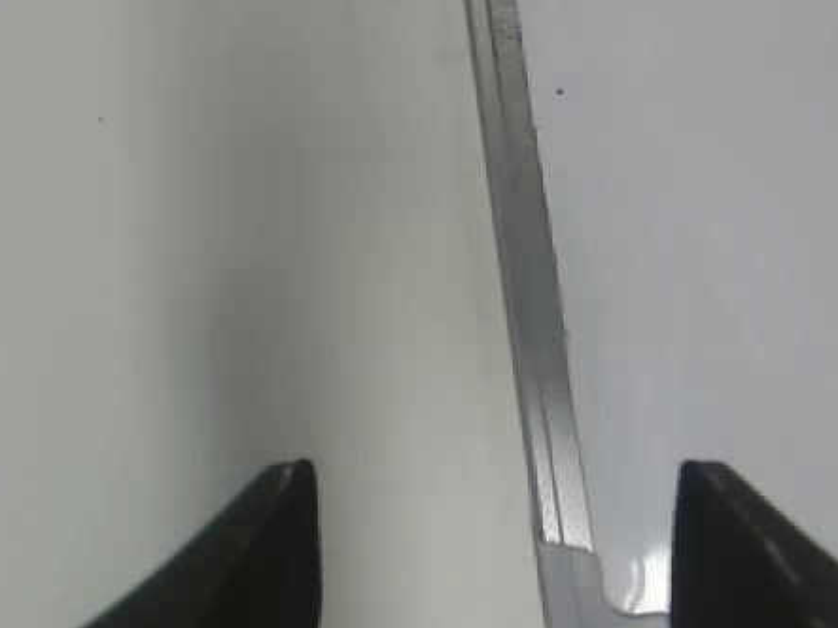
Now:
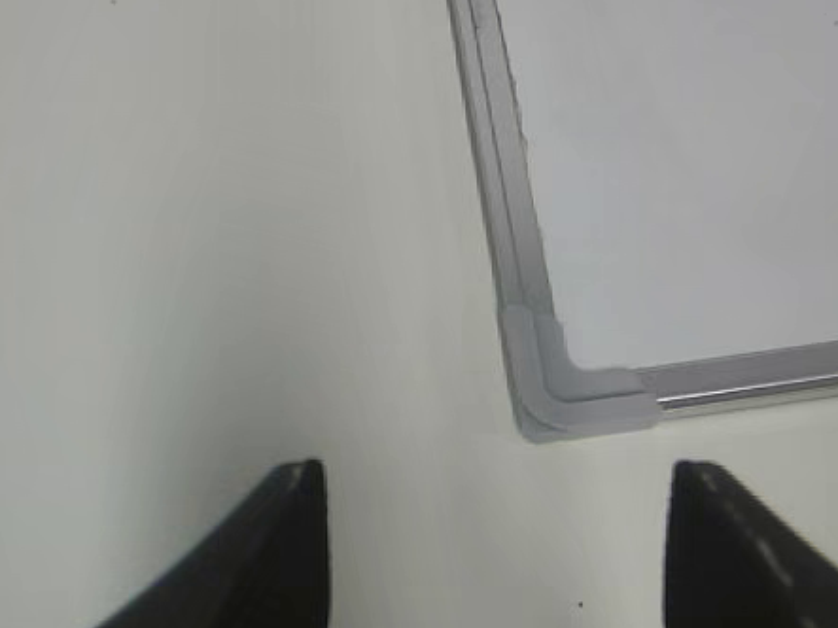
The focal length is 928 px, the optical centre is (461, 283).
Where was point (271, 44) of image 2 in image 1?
[283, 193]
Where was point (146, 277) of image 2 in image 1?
[162, 478]
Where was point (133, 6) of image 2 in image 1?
[125, 138]
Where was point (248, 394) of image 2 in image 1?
hidden
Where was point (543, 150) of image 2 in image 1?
[586, 345]
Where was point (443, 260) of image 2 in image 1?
[474, 469]
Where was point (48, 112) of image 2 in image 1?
[41, 274]
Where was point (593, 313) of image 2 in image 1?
[632, 544]
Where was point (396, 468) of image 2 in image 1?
out of view
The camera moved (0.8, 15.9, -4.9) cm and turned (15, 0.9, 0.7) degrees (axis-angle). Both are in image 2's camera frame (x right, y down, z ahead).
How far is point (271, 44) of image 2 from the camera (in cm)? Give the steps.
Match in image 1: (283, 193)
Lens distortion: small
Without the rotation = (283, 193) rotated by (-15, -0.9, -0.7) degrees = (266, 440)
Disparity in y = 440 - 44 = 396 px
Pixels from centre = 440 - 283 = 157 px
Depth = (focal length * move down - pixels from centre * move ahead) / disparity = (928 * 15.9 - 157 * (-4.9)) / 396 = (14755.2 - (-769.3)) / 396 = 15524.5 / 396 = 39.2 cm
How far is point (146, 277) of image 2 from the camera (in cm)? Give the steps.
Match in image 1: (162, 478)
Lens distortion: small
Without the rotation = (162, 478) rotated by (-15, -0.9, -0.7) degrees = (120, 759)
Disparity in y = 759 - 277 = 482 px
Pixels from centre = 759 - 283 = 476 px
Depth = (focal length * move down - pixels from centre * move ahead) / disparity = (928 * 15.9 - 476 * (-4.9)) / 482 = (14755.2 - (-2332.4)) / 482 = 17087.6 / 482 = 35.5 cm
